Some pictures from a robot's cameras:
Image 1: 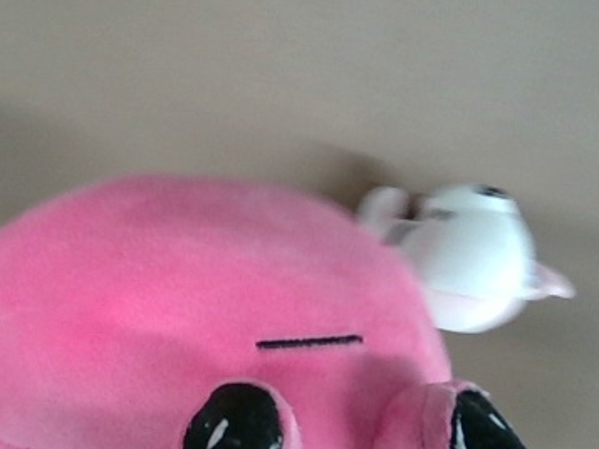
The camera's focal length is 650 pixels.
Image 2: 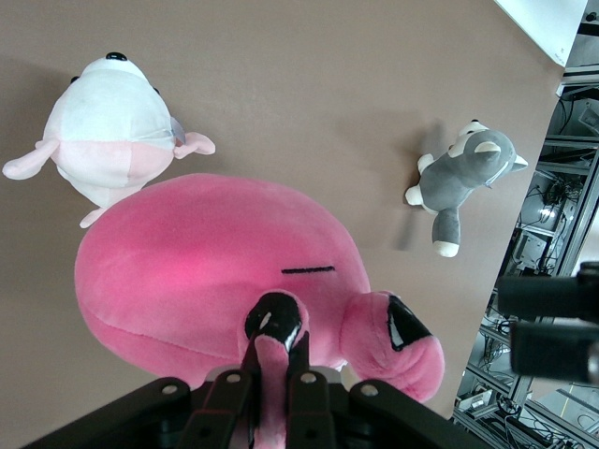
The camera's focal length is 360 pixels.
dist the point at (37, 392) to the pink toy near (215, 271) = 44.5cm
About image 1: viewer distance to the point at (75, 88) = 48.5cm
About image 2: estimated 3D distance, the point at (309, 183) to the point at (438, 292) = 51.7cm
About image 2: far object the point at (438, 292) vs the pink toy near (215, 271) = the point at (438, 292)
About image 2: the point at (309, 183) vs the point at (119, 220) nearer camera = the point at (119, 220)
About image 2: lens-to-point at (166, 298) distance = 16.8cm
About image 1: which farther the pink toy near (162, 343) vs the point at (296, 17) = the point at (296, 17)
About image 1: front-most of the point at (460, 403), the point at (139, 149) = the point at (460, 403)
